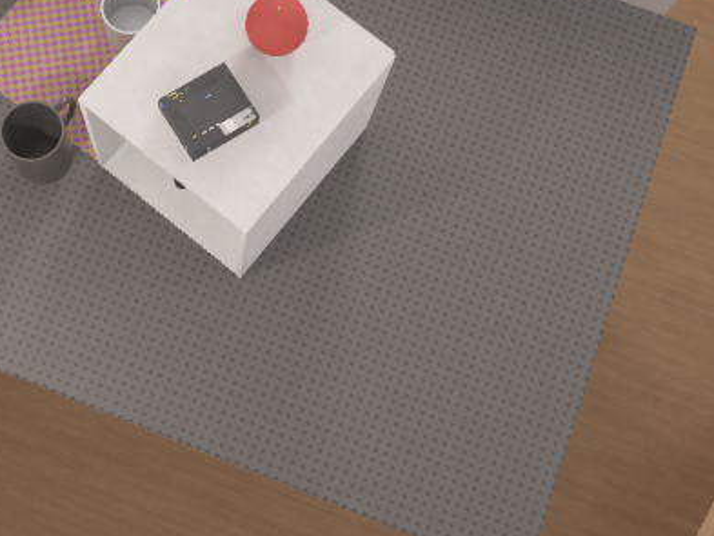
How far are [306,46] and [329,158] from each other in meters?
0.189

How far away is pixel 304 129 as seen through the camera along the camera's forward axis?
128.0cm

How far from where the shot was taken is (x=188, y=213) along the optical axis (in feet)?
4.890

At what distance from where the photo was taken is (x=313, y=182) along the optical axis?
1.468m

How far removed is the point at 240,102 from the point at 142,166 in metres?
0.303

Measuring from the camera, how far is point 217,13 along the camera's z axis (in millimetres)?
1297

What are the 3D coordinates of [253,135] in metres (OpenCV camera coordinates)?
(-0.121, -0.155, 1.270)

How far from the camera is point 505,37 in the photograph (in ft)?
5.306

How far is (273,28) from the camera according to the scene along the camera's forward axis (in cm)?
123.3

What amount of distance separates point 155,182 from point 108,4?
261mm

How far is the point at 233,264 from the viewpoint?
58.42 inches

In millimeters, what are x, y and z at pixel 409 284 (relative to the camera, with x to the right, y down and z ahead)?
(71, 22, 1520)

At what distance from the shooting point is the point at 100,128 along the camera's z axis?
136.7cm

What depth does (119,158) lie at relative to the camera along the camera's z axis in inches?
58.81

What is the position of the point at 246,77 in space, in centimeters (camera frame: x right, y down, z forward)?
(-13.1, -22.6, 128.4)
